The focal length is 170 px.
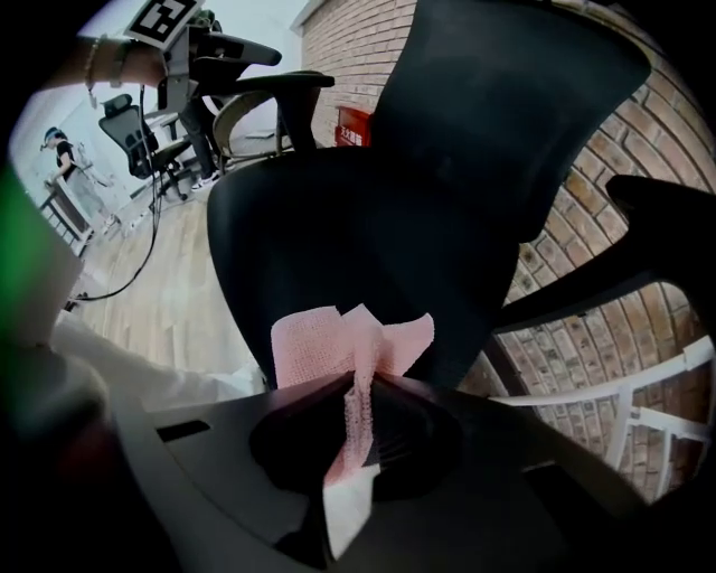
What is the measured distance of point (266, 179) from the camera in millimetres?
251

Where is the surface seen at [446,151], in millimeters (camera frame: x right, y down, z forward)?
(171, -268, 256)

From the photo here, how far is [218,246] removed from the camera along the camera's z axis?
0.658 ft

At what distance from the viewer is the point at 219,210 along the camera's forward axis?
0.22 m

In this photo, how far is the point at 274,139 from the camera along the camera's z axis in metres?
0.60

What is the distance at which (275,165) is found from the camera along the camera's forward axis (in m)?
0.27

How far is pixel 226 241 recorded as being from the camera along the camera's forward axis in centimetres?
20.6

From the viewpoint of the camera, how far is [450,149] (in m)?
0.25

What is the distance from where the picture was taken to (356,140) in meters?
0.53

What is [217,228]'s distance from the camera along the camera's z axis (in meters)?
0.21
